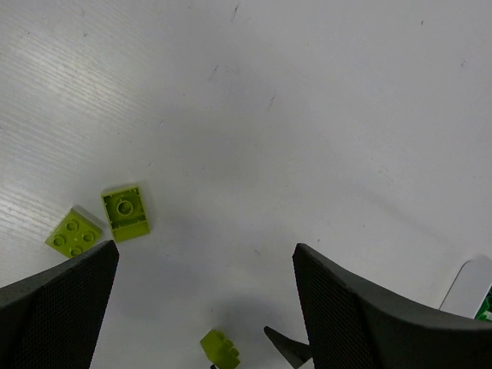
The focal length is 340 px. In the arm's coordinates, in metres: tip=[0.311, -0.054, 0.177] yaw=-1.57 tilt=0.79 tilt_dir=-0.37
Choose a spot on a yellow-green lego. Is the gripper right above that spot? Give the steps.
Yellow-green lego: pixel (219, 348)
Where the gripper would land: (149, 199)
Gap right in the image ≈ 0.061 m
Gap up in the image ≈ -0.146 m
Image right, in the arm's axes = (cos(yaw), sin(yaw)) = (cos(-1.57), sin(-1.57)) = (0.001, -1.000)
Image up, in the arm's axes = (-sin(yaw), cos(yaw)) = (1.000, 0.001)
Move = gap right × image right + gap up × image up = 0.061 × (0.001, -1.000) + (-0.146) × (1.000, 0.001) = (-0.146, -0.061) m
Target = tip + move = (0.311, -0.054) + (-0.146, -0.061) = (0.165, -0.115) m
Length of the move = √((-0.146)² + (-0.061)²) = 0.158 m
Lined up (within 0.02 m)? 0.158 ≥ 0.02, so no
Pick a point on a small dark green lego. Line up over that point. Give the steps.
Small dark green lego: pixel (124, 205)
Where the gripper would land: (149, 199)
Gap right in the image ≈ -0.023 m
Gap up in the image ≈ -0.003 m
Image right, in the arm's axes = (cos(yaw), sin(yaw)) = (cos(-1.57), sin(-1.57)) = (0.001, -1.000)
Image up, in the arm's axes = (-sin(yaw), cos(yaw)) = (1.000, 0.001)
Move = gap right × image right + gap up × image up = -0.023 × (0.001, -1.000) + (-0.003) × (1.000, 0.001) = (-0.003, 0.023) m
Target = tip + move = (0.311, -0.054) + (-0.003, 0.023) = (0.308, -0.031) m
Length of the move = √((-0.003)² + 0.023²) = 0.023 m
Already lined up (within 0.02 m)? 0.023 ≥ 0.02, so no
